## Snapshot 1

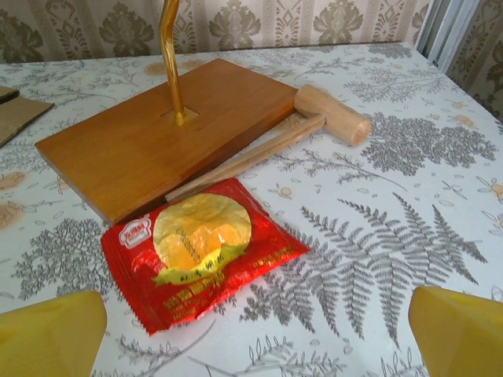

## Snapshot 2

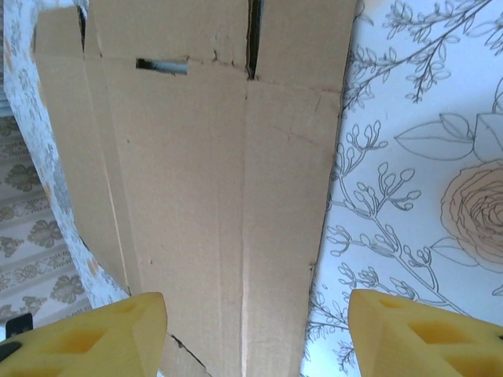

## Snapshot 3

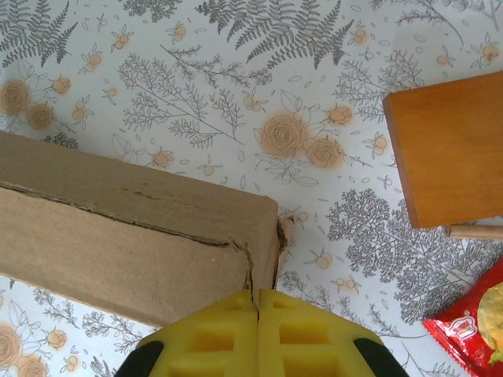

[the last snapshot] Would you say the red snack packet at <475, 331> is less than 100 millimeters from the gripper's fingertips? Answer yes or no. no
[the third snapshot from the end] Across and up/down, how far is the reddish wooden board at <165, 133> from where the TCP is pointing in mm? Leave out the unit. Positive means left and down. +73, -5
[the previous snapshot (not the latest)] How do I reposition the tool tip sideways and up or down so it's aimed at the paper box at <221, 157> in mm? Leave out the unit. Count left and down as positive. +21, -7
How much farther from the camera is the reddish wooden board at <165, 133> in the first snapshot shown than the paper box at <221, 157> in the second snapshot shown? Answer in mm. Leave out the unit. 62
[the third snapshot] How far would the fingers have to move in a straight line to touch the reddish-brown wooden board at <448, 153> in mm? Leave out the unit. 239
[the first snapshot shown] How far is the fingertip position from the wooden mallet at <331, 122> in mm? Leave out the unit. 209
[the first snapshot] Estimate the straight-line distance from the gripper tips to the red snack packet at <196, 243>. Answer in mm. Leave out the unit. 99
